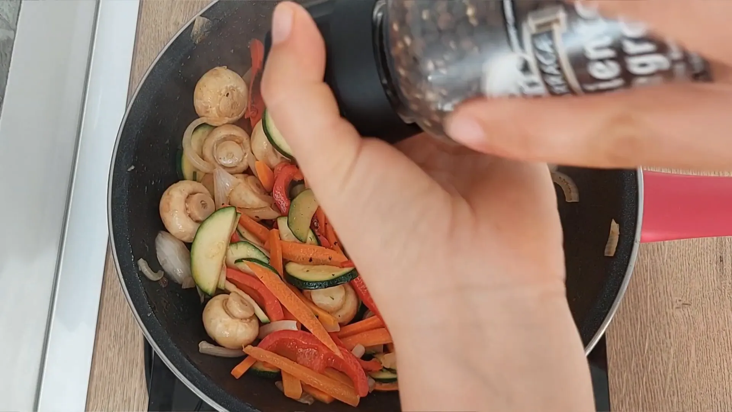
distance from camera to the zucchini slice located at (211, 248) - 416 millimetres
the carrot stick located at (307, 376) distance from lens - 407 millimetres
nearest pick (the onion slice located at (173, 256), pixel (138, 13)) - the onion slice located at (173, 256)
